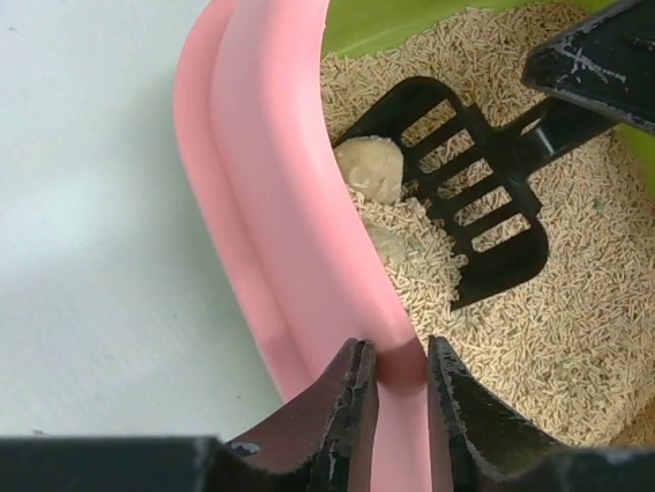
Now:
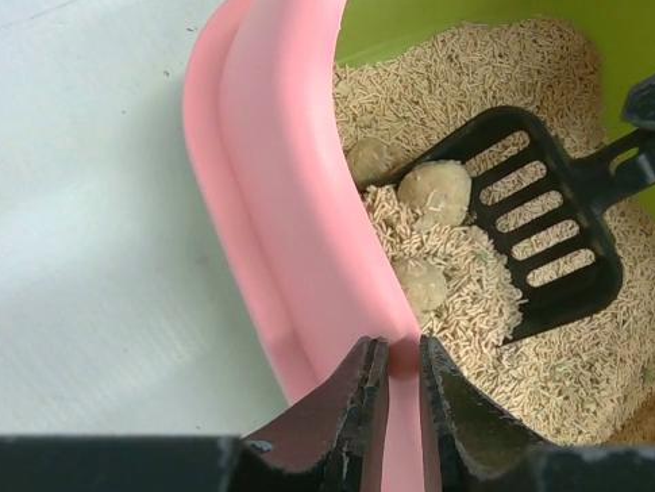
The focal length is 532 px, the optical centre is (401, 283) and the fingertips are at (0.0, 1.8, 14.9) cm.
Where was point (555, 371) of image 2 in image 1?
[562, 367]
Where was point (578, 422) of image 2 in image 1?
[586, 419]
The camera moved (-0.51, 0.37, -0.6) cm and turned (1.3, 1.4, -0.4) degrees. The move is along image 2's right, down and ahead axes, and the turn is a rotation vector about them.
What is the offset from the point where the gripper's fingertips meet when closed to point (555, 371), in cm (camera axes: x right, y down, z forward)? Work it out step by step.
Match in image 1: (562, 367)
Lens distortion: small
With the camera's turn undone = (562, 367) rotated by (-1.3, -1.4, 0.4) degrees = (548, 380)
Disparity in y = 380 - 371 = 9 px, too small to triangulate
Depth ~ 30.4 cm
Right of the camera = (x - centre x) * depth / focal length = (555 - 401) * 30.4 / 532 = 8.8 cm
Down from the camera = (y - centre y) * depth / focal length = (371 - 283) * 30.4 / 532 = 5.0 cm
Offset = (right, down, depth) - fingertips = (8.8, 5.0, 30.4) - (0.0, 1.8, 14.9) = (8.8, 3.2, 15.5) cm
If I closed now, would that point be between the fingertips? no
